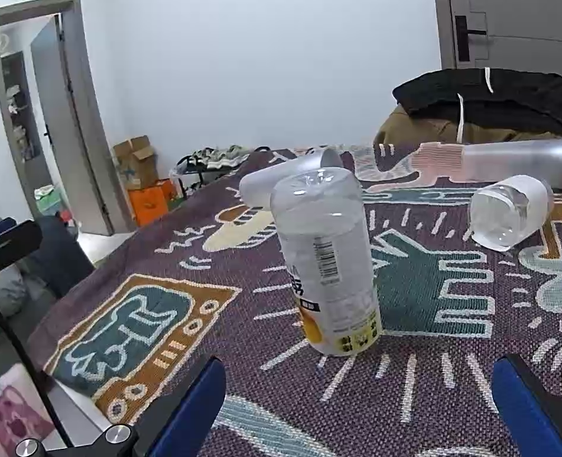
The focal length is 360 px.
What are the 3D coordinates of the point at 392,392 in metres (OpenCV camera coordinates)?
(0.072, 0.109, 0.218)

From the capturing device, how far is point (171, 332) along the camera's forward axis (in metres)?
0.33

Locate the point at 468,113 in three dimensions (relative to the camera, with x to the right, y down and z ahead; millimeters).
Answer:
(404, -265, 705)

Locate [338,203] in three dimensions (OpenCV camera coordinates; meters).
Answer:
(0.035, -0.015, 0.220)

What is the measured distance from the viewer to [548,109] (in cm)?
56.8

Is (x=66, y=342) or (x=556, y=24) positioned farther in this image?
(x=556, y=24)

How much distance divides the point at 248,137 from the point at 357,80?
0.77 meters

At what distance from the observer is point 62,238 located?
1396mm

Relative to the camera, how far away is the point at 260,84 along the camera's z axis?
2015 millimetres

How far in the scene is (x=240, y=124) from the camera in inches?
86.47

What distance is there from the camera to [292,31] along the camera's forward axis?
1787 millimetres

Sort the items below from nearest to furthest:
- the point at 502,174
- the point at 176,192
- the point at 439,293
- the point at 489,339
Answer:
the point at 489,339 < the point at 439,293 < the point at 502,174 < the point at 176,192

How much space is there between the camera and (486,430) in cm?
16.7

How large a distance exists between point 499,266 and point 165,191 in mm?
2573

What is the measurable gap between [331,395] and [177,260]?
0.31 m

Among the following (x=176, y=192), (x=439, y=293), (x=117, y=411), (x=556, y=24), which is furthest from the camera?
(x=176, y=192)

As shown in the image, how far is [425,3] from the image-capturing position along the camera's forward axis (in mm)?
1414

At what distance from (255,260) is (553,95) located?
675mm

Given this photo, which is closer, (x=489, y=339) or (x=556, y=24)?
(x=489, y=339)

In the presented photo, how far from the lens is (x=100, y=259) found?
2.57m

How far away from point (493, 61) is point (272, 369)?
1748 mm

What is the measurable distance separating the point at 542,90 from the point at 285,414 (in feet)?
2.55
